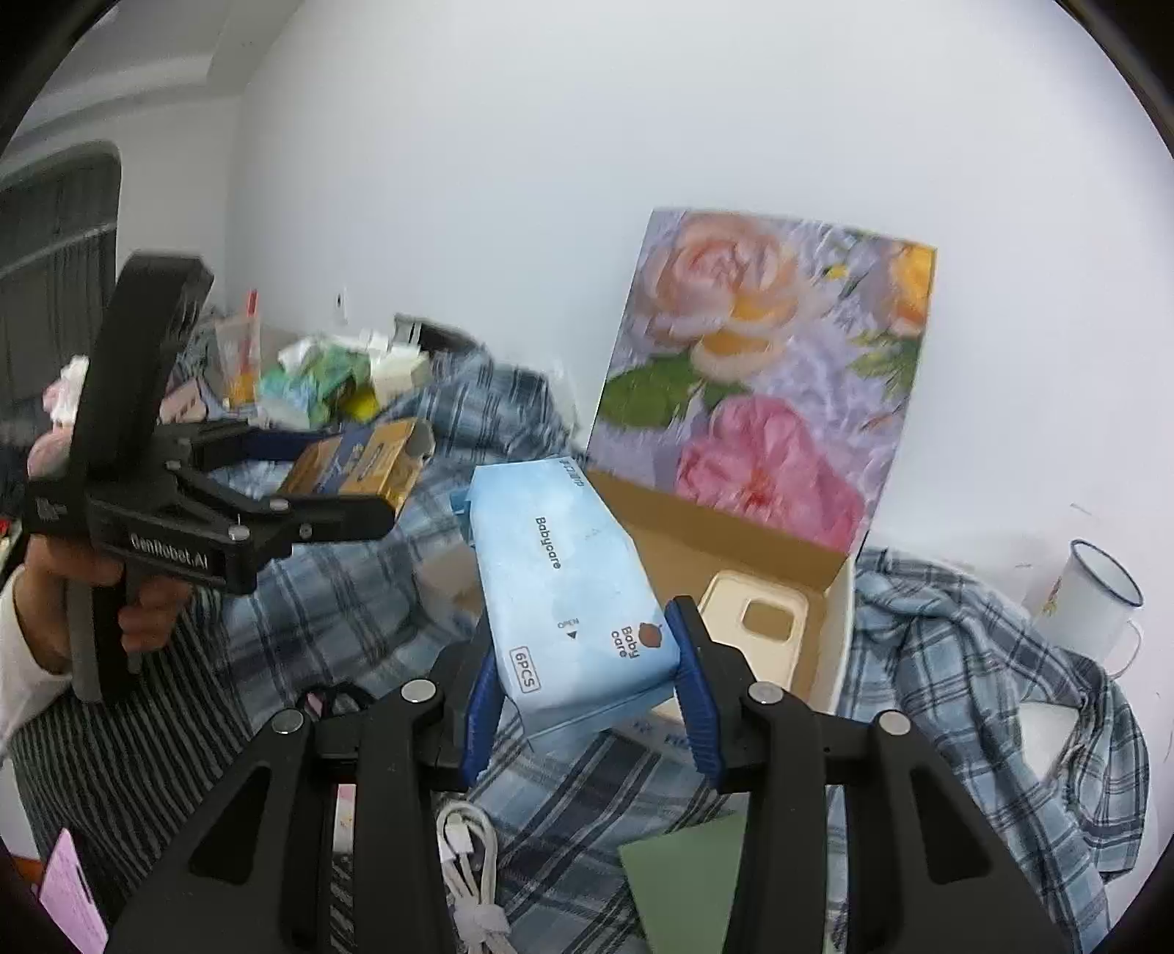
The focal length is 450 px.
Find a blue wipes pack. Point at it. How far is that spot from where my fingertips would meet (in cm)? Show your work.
Where the fingertips would meet: at (589, 615), depth ≈ 12.9 cm
Blue wipes pack: at (585, 647), depth ≈ 9.4 cm
Forward = object depth - fingertip depth = 9.4 - 12.9 = -3.5 cm
Right of the fingertips ≈ -0.1 cm
Down from the fingertips ≈ -0.2 cm
Straight-line distance = √(forward² + right² + down²) = √((-3.5)² + (-0.1)² + (-0.2)²) = 3.5 cm
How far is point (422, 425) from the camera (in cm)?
19.7
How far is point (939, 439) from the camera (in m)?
0.35
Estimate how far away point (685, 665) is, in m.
0.09
